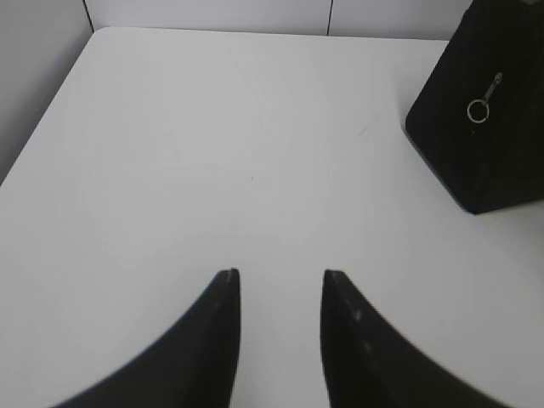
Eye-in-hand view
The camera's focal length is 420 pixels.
How far is the fingertip position from the zipper seen at (x=484, y=103)?
(A) 67.7 centimetres
(B) 35.1 centimetres
(C) 251.7 centimetres
(D) 130.5 centimetres
=> B
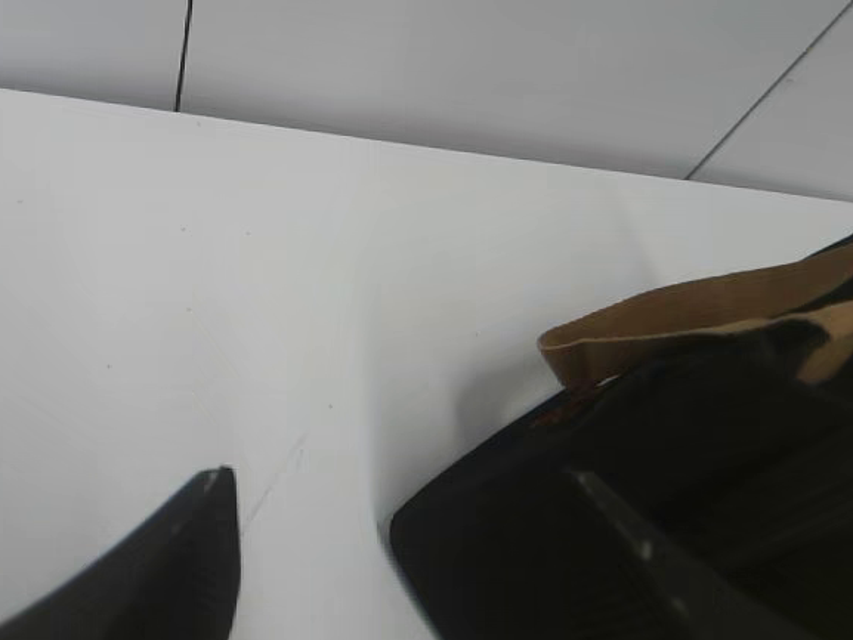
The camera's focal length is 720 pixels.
How far is the fingertip position from the bag seen at (x=736, y=429)?
(A) 13.6 centimetres
(B) 6.8 centimetres
(C) 9.6 centimetres
=> C
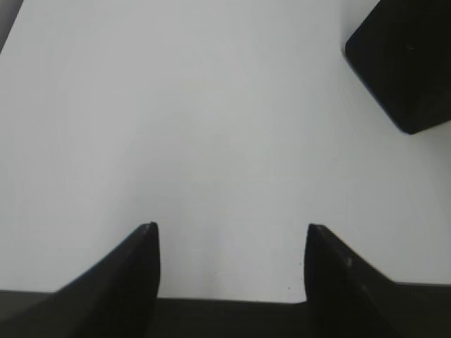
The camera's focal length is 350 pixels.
How far is the fingertip position from the bag seen at (x=405, y=63)?
(A) 35.4 centimetres
(B) 66.3 centimetres
=> A
